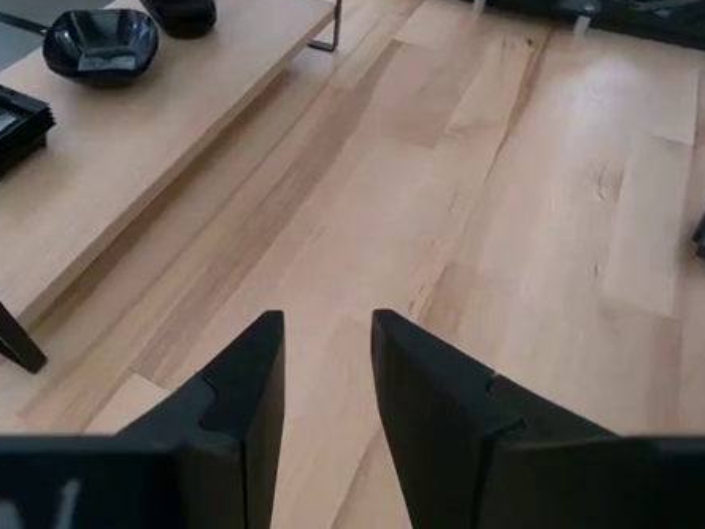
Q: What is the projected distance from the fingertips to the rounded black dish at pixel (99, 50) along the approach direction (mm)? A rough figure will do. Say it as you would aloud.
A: three hundred twenty millimetres
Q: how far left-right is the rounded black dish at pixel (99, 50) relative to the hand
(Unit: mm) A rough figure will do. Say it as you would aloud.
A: left one hundred fifty-three millimetres
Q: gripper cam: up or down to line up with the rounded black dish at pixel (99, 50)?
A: up
